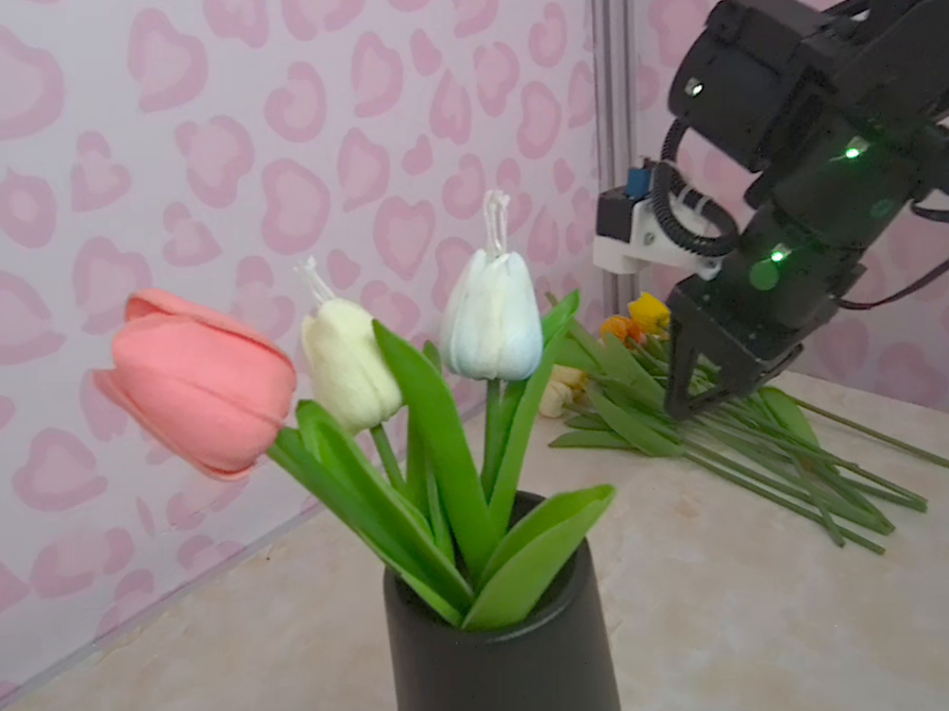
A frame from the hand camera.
Input: The pink tulip @ (x=205, y=383) width (cm)? Roughly is fine. Write numbers in words.
Output: four centimetres
Input: Looking at this photo, is the pink tulip @ (x=205, y=383) or the dark vase @ (x=509, y=697) farther from where the picture was taken?
Output: the dark vase
